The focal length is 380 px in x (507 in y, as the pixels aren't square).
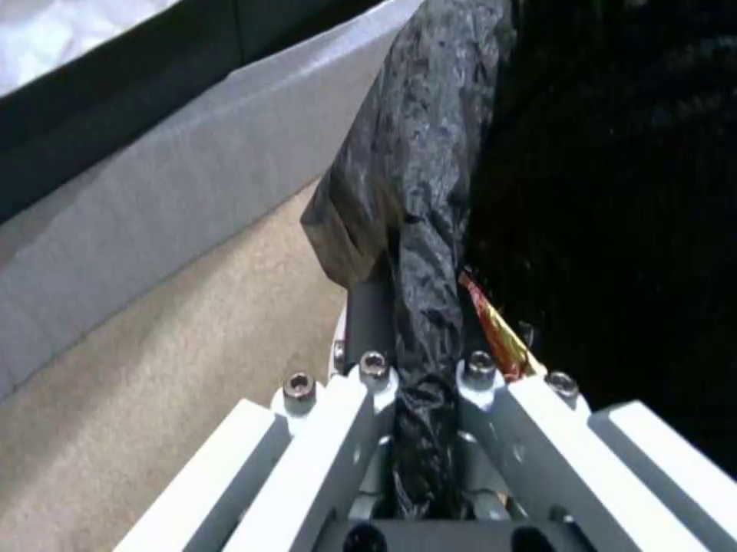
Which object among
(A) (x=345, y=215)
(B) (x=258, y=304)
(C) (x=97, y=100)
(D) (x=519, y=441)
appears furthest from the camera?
(B) (x=258, y=304)

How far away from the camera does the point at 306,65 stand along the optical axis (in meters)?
0.550

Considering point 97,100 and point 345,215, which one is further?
point 97,100

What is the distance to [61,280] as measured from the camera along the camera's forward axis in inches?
16.79

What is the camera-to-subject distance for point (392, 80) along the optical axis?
131 mm

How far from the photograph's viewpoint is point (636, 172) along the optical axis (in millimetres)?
207

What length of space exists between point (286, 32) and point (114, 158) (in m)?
0.259

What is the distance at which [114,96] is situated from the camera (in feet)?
1.226

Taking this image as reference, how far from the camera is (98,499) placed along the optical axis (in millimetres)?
397

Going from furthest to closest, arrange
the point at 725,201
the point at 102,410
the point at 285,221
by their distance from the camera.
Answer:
1. the point at 285,221
2. the point at 102,410
3. the point at 725,201

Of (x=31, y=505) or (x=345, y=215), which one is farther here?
(x=31, y=505)

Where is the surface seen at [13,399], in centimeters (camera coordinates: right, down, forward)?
(-42.6, 11.2, 44.0)

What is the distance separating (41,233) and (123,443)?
0.194m

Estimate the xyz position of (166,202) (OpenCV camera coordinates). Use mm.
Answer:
(-263, -72, 483)

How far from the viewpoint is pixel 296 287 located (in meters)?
0.561

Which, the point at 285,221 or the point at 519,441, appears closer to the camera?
the point at 519,441

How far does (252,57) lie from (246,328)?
27.9cm

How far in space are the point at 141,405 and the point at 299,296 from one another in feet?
0.735

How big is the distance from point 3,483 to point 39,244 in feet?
0.649

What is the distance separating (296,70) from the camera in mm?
541

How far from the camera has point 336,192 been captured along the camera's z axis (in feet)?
0.507

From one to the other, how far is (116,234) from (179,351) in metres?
0.133

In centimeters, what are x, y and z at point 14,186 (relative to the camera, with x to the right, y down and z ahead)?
(-32.5, -6.1, 33.7)
